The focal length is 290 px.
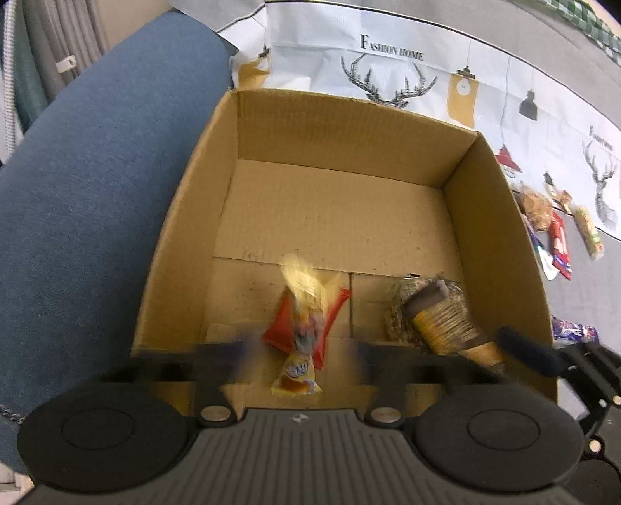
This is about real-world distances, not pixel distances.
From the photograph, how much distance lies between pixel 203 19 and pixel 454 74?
439 millimetres

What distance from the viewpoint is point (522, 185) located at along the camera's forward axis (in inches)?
14.29

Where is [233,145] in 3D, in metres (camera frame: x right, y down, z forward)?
(-0.072, -0.118, 0.278)

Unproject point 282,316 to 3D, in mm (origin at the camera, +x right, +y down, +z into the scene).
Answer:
(-17, 47, 236)

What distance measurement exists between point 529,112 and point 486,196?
1.283 feet

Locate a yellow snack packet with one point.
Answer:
(299, 311)

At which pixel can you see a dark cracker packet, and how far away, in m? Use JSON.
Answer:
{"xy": [443, 323], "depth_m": 0.193}

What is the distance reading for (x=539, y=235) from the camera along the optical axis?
0.351m

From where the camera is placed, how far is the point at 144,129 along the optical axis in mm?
204

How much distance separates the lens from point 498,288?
0.221 metres

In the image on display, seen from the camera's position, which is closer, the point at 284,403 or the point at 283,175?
the point at 284,403

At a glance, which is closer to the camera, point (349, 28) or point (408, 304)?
point (408, 304)

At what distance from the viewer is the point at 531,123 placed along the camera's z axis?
40.3 centimetres

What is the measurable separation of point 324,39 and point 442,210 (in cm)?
34.2

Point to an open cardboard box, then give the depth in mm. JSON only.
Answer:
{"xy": [342, 128], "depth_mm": 272}

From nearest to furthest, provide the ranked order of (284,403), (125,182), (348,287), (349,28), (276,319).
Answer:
1. (125,182)
2. (284,403)
3. (276,319)
4. (348,287)
5. (349,28)

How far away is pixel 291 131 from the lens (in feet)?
0.918

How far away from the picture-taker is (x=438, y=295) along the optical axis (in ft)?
0.658

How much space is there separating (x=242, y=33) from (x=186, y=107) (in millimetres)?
183

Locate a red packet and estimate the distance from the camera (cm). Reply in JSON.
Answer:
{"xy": [280, 326], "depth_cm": 22.8}

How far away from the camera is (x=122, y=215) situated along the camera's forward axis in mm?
176
